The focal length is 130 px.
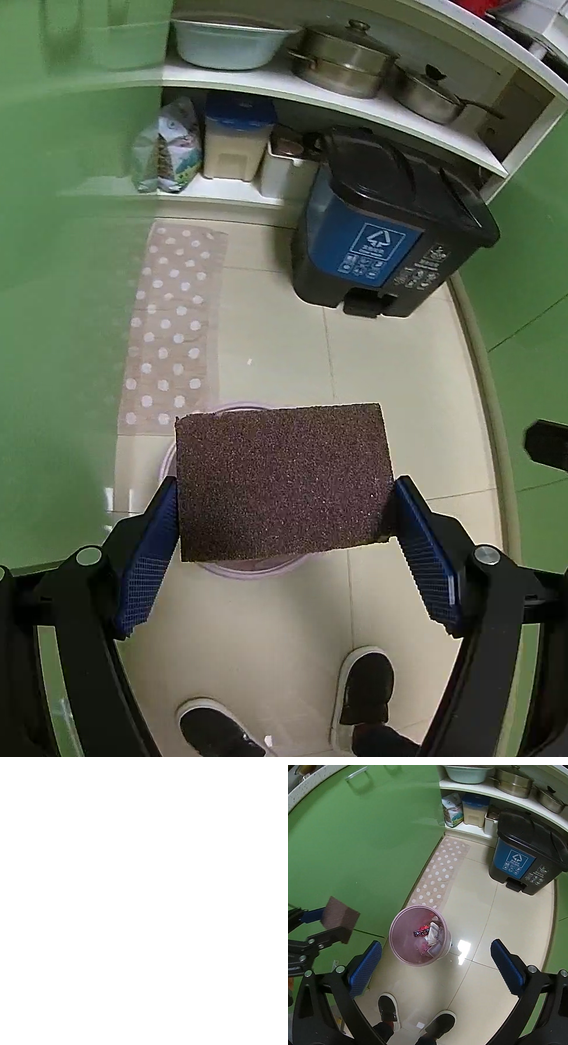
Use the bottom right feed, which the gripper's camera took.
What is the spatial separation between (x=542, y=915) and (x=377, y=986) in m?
1.116

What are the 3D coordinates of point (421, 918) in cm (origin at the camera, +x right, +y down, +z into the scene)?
(-2.8, 5.9, 56.3)

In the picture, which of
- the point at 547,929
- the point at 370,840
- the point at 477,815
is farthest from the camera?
the point at 477,815

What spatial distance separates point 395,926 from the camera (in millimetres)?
481

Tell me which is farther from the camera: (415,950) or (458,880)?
(458,880)

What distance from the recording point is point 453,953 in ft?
2.141

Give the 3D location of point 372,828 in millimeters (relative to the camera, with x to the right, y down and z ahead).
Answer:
(-176, -236, 337)

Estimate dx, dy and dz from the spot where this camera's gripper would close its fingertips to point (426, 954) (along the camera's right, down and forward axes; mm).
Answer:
(-19, 188, 447)

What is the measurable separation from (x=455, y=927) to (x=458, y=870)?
36.0 centimetres

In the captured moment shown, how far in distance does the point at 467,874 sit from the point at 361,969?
31.57 inches

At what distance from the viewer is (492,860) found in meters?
0.660

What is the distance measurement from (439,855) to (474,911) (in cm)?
44.8

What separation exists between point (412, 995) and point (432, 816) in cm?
100.7

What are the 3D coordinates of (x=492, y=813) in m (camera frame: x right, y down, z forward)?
(0.407, -0.597, 0.628)

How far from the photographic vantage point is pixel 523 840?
14.91 inches

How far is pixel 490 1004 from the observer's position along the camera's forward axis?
1.670ft

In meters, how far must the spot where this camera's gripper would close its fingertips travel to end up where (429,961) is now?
0.289

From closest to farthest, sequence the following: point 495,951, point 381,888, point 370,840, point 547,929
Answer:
point 495,951 < point 370,840 < point 381,888 < point 547,929

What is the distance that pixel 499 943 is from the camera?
9.3 centimetres

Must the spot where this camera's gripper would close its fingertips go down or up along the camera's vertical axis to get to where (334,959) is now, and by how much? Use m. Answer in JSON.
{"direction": "down", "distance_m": 0.152}

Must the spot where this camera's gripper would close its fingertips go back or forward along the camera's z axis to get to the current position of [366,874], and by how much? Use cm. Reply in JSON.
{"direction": "forward", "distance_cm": 27.5}

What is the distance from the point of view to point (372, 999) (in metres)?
0.632

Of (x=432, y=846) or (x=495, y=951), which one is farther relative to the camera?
(x=432, y=846)

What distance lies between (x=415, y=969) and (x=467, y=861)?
74.5 cm

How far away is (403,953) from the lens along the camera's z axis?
0.472m

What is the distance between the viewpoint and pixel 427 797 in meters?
0.489

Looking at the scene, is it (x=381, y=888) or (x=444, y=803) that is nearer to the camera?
(x=381, y=888)
